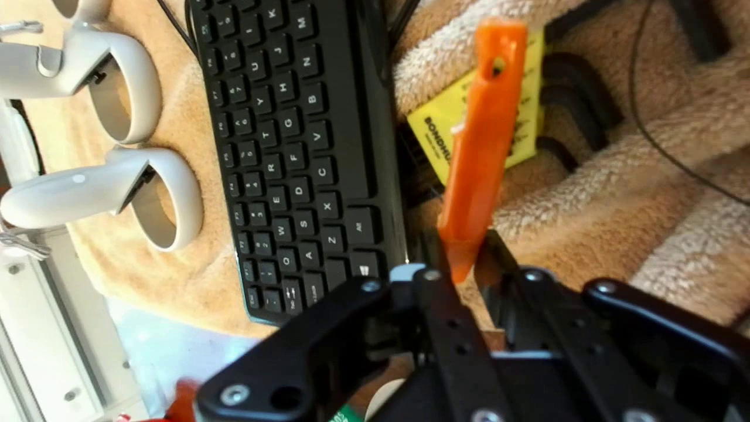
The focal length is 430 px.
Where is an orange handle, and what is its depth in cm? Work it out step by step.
Position in the image: (487, 128)
Edge pixels: (453, 146), (505, 157)
Size in pixels = √((505 − 453)² + (157 − 146)²) = 53 px
True size ≈ 1.6 cm
Depth = focal length × true size / size in pixels = 430 × 1.6 / 53 = 13.0 cm
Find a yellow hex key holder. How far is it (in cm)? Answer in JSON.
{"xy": [433, 135], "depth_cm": 20.5}
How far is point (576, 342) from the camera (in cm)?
9.1
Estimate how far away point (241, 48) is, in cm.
24.5
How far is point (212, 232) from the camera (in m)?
0.382
